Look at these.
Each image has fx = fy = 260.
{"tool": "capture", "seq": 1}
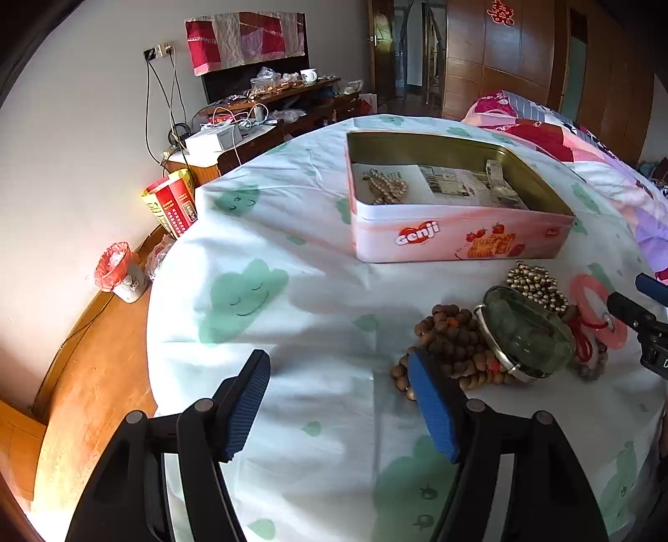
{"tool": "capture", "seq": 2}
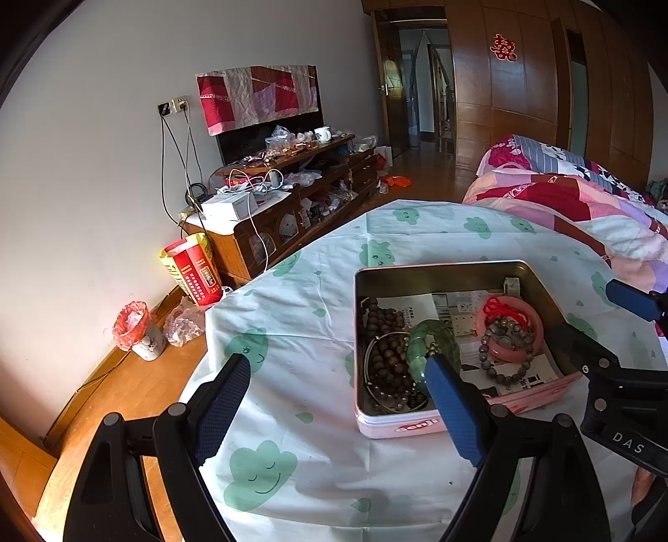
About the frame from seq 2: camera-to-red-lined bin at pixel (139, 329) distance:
0.864 metres
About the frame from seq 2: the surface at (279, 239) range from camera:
1.242 metres
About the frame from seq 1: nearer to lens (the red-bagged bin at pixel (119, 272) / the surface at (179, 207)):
The red-bagged bin at pixel (119, 272)
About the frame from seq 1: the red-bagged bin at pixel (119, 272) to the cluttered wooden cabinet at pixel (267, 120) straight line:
0.987 metres
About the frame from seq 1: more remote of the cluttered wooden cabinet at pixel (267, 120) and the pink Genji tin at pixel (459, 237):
The cluttered wooden cabinet
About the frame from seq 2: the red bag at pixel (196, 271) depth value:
1.092 metres
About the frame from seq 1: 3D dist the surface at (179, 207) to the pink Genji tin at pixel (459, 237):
1.219 metres
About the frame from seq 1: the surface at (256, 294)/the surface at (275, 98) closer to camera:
The surface at (256, 294)
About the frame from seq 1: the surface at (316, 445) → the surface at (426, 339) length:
0.073 metres
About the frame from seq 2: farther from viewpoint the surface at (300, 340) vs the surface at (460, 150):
The surface at (460, 150)
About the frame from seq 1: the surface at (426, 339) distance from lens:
0.121 metres
